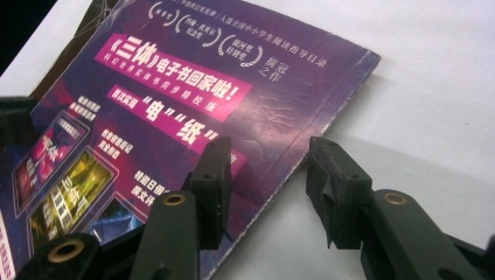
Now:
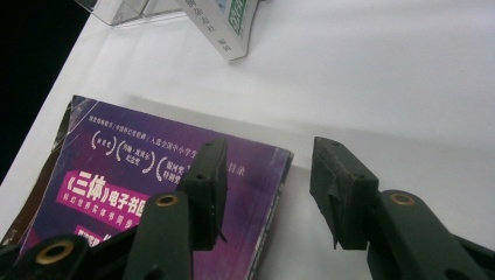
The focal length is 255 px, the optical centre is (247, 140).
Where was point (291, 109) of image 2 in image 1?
out of view
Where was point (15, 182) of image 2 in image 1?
[20, 72]
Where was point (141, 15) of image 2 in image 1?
out of view
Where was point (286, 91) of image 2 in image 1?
out of view
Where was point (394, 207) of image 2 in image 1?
on the gripper
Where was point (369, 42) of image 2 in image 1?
out of view
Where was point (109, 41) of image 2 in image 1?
out of view
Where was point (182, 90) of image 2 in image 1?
out of view
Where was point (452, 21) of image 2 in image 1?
out of view
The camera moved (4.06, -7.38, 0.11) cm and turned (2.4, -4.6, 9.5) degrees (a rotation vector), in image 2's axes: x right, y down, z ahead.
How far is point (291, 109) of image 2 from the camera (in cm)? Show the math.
In image 1: out of view, so can't triangulate
Depth ≈ 13.7 cm
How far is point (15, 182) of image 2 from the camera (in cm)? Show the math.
In image 1: (20, 72)
Lens distortion: small
With the camera's turn undone = (20, 72) rotated by (-2.4, 4.6, -9.5) degrees = (49, 121)
Disparity in y = 121 - 182 = -61 px
Pixels from centre = 121 - 140 = -19 px
Depth = (focal length · move down - pixels from centre · move ahead) / disparity = (255 · (-7.38) - (-19) · 0.11) / (-61) = (-1881.9 - (-2.09)) / (-61) = -1879.81 / (-61) = 30.8 cm
